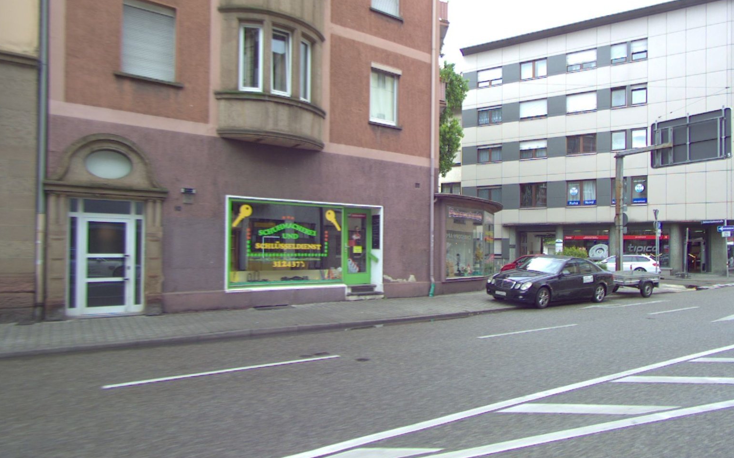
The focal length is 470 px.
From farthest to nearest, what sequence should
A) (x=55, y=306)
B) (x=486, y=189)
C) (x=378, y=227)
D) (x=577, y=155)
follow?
(x=486, y=189), (x=577, y=155), (x=378, y=227), (x=55, y=306)

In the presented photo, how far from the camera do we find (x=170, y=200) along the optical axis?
10841 millimetres

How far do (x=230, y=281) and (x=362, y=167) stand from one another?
15.9 feet

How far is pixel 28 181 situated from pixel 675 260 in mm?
35704

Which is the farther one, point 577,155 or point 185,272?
point 577,155

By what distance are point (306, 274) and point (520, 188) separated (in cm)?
3144

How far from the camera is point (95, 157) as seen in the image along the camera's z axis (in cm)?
1025

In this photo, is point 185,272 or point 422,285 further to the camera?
point 422,285

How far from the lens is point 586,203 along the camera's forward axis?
114 ft

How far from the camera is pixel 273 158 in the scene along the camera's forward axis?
1214 centimetres

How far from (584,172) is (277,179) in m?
29.3

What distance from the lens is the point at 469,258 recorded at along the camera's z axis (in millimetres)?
19409

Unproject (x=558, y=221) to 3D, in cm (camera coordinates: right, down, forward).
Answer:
(1460, -53, 3556)

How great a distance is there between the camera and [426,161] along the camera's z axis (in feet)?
49.2

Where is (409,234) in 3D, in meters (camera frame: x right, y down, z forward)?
(1.31, 0.16, 14.61)

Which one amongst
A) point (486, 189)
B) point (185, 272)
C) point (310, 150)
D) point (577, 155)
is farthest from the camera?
point (486, 189)

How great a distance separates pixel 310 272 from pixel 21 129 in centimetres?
715

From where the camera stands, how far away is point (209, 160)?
11.3 meters

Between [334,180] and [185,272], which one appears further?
[334,180]

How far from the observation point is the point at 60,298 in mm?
9538

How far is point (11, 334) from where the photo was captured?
318 inches

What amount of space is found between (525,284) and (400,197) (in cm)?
439

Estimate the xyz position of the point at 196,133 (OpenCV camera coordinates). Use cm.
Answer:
(-397, -214, 1117)
